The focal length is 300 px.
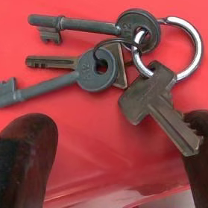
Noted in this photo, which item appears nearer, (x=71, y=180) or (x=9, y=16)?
(x=71, y=180)

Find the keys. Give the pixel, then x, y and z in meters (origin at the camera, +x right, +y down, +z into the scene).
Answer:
(113, 69), at (0.004, -0.014, 0.122)

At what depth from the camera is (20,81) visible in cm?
14.3

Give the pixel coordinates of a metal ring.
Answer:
[180,46]

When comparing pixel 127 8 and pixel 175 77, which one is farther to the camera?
pixel 127 8

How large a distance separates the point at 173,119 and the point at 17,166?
0.157ft

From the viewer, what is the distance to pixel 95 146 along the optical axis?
0.126 metres

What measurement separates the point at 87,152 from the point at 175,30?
63mm

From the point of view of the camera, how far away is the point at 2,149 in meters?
0.069

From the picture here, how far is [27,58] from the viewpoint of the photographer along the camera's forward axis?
0.142m

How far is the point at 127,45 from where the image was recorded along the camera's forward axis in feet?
0.406

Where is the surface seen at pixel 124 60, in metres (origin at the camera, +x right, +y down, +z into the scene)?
(0.008, -0.018, 0.125)

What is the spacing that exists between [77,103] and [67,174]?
0.102 feet

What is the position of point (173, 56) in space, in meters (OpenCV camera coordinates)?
(0.028, -0.019, 0.123)

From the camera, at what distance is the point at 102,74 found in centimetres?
12.6

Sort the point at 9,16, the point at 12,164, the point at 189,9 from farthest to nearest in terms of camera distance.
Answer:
the point at 9,16 → the point at 189,9 → the point at 12,164

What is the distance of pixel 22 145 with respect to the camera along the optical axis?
0.233 feet

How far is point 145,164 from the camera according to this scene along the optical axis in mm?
118

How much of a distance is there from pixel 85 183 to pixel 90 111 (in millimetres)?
31
